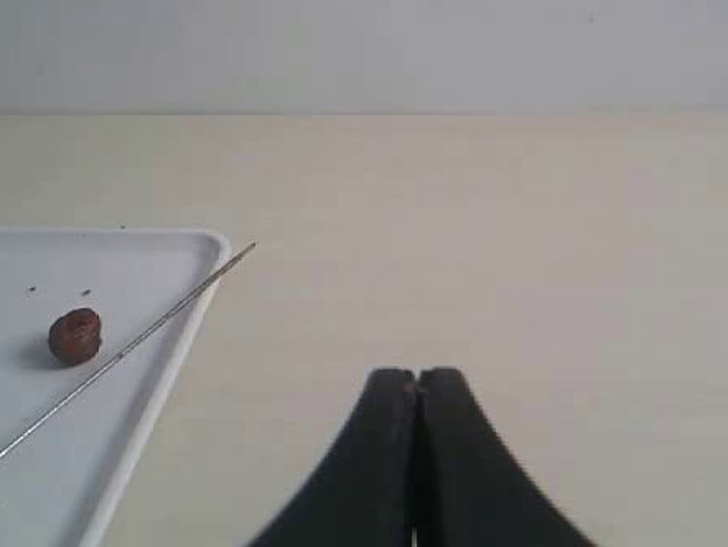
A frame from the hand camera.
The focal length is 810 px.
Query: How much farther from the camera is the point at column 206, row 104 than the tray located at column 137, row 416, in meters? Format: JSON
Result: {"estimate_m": 0.302}
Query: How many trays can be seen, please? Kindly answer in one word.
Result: One
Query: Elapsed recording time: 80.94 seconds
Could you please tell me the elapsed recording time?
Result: The elapsed recording time is 80.94 seconds.
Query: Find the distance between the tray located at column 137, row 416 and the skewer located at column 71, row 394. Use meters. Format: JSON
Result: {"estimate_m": 0.040}
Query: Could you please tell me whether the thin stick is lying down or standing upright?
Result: The thin stick is lying down, with one end resting over the edge of the tray.
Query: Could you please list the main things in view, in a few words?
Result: White tray, thin stick, brown lump, table, gripper
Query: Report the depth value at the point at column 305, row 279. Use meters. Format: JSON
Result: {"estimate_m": 0.496}
